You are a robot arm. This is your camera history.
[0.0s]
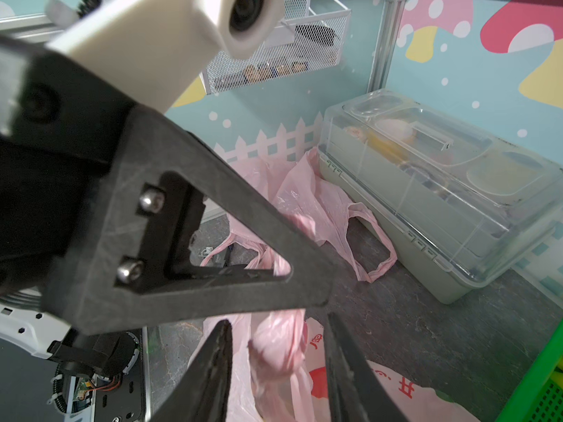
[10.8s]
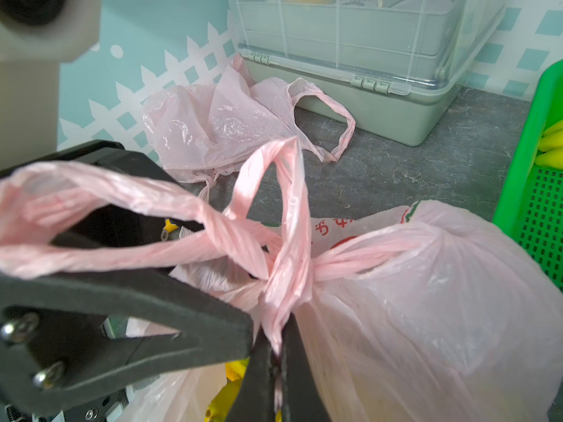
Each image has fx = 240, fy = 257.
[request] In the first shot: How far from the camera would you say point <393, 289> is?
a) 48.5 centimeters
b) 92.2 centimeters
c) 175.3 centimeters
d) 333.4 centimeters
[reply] a) 48.5 centimeters
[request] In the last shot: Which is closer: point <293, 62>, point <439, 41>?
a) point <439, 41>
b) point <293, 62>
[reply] a) point <439, 41>
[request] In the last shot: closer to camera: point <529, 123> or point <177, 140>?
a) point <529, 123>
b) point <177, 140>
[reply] a) point <529, 123>
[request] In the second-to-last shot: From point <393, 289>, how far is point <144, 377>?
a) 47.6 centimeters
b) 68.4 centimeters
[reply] a) 47.6 centimeters
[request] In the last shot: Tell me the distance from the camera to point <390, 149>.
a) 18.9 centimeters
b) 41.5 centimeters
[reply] b) 41.5 centimeters
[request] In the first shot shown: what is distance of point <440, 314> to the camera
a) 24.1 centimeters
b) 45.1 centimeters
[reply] b) 45.1 centimeters
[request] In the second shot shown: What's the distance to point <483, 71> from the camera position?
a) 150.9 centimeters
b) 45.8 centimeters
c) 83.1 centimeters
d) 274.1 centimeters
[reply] b) 45.8 centimeters
